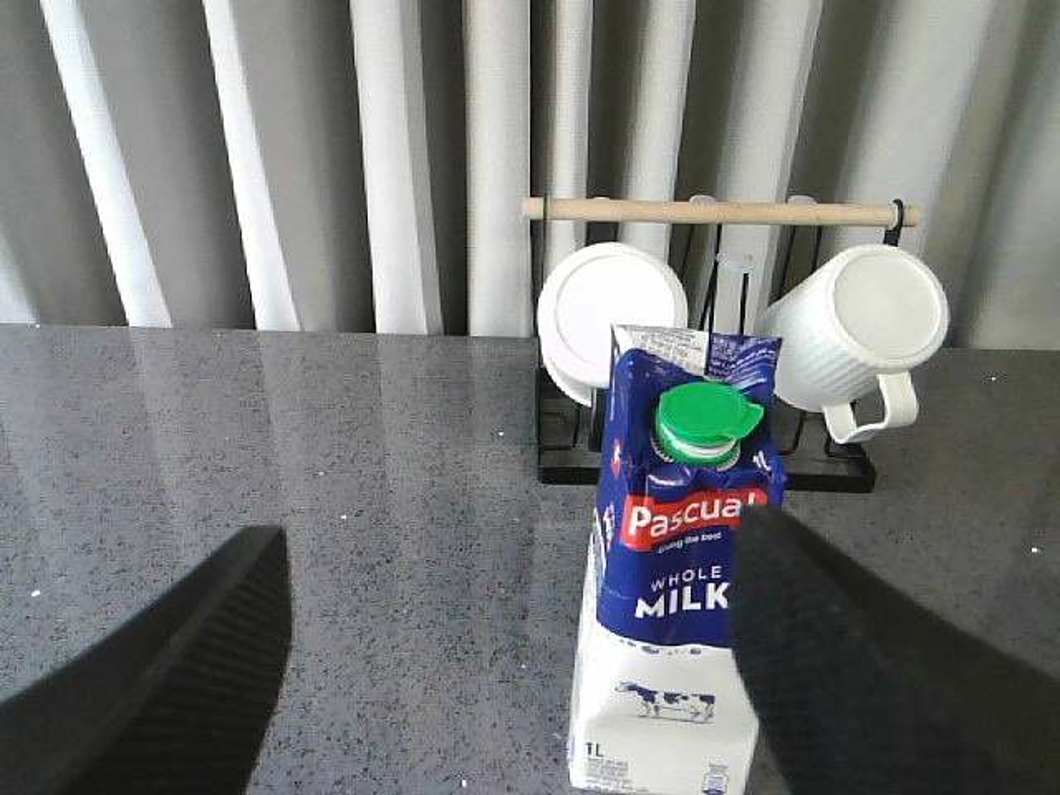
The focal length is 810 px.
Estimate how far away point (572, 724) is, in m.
0.368
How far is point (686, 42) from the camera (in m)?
0.568
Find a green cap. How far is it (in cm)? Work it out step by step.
Position in the image: (704, 414)
Opposite edges: (656, 413), (750, 431)
Span in the image = sqrt((750 - 656)^2 + (431 - 413)^2) = 96 px
Real span ≈ 3.2 cm
Depth = focal length * real span / span in the image = 810 * 3.2 / 96 = 27.0 cm
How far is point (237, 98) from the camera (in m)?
0.613
